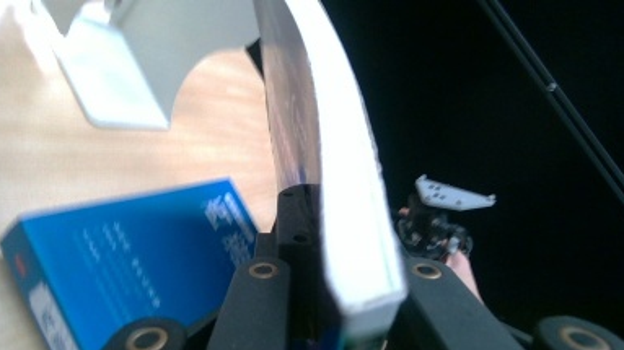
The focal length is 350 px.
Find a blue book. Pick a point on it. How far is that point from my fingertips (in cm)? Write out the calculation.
Where the fingertips would meet: at (315, 218), depth ≈ 11.4 cm
Blue book: at (121, 261), depth ≈ 20.1 cm
Ahead = object depth − fingertip depth = 20.1 − 11.4 = 8.7 cm
Right of the fingertips ≈ -10.4 cm
Down from the fingertips ≈ 3.0 cm
Distance = √(ahead² + right² + down²) = √(8.7² + (-10.4)² + 3.0²) = 13.9 cm
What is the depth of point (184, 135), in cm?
37.9
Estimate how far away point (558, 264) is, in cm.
105.9
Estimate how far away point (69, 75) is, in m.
0.30
